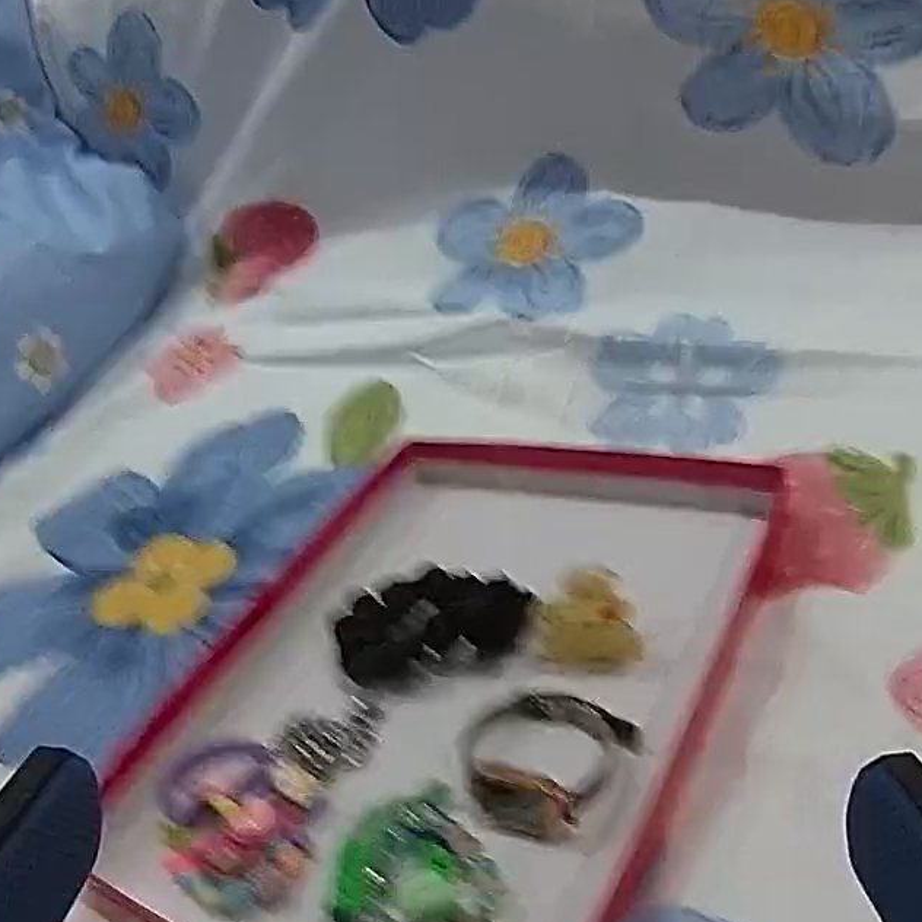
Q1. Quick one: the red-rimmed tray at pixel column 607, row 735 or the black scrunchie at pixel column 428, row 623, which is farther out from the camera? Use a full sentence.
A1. Of the black scrunchie at pixel column 428, row 623 and the red-rimmed tray at pixel column 607, row 735, the camera is farther from the black scrunchie.

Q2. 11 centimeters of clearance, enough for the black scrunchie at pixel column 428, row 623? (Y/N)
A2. Y.

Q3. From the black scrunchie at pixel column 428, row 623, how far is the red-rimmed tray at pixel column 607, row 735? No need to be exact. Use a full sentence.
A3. The real-world distance between the black scrunchie at pixel column 428, row 623 and the red-rimmed tray at pixel column 607, row 735 is approximately 10 centimeters.

